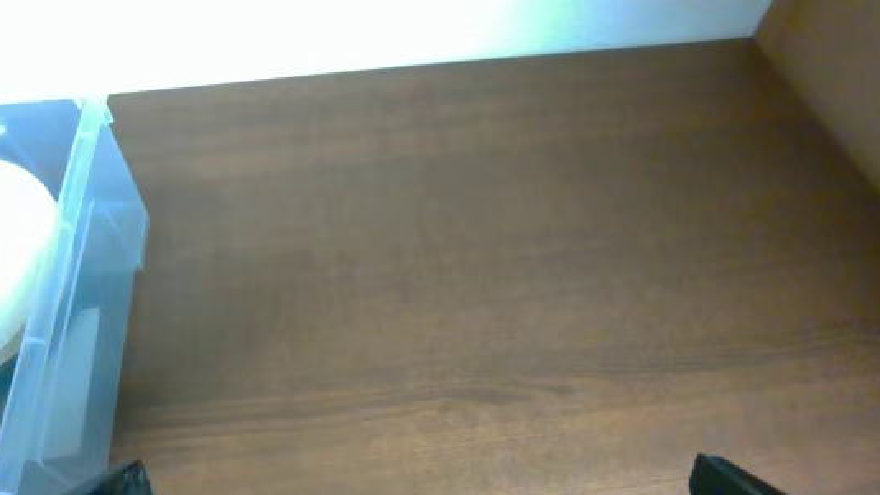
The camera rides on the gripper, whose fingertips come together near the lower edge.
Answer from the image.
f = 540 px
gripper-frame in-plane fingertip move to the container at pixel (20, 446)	left: 0.191 meters and down: 0.105 meters
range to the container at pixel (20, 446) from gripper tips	0.255 meters
